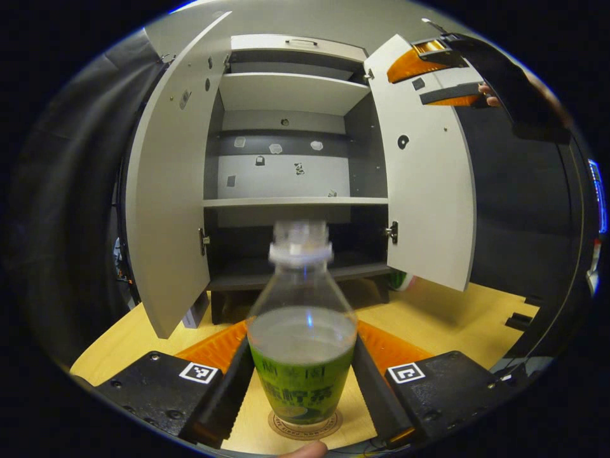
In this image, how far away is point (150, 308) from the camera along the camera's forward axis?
0.533 ft

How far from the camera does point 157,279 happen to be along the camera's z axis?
0.19 m

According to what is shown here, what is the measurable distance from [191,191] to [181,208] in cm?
6.4

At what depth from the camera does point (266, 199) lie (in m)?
0.42

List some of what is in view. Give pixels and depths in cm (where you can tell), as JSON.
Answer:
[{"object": "white cabinet", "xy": [293, 92], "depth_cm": 53.8}, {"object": "round brown coaster", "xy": [304, 428]}, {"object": "wooden table", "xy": [450, 315], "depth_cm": 39.1}]

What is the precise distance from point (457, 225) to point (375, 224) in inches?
11.27

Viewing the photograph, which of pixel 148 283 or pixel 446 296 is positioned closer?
pixel 148 283

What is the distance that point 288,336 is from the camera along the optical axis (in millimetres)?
93

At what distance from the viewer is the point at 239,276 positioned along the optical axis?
1.574 feet

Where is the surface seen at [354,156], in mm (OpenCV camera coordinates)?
(183, -300, 687)

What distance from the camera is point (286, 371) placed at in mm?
86

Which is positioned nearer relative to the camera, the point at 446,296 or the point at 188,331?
the point at 188,331

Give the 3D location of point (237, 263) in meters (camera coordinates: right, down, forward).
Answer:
(-0.210, 0.119, 0.597)

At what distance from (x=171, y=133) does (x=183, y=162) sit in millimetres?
74

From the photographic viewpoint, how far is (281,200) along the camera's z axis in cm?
42.5

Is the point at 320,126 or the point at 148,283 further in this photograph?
the point at 320,126

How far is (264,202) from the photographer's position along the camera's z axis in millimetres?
416

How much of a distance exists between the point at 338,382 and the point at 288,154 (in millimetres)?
736
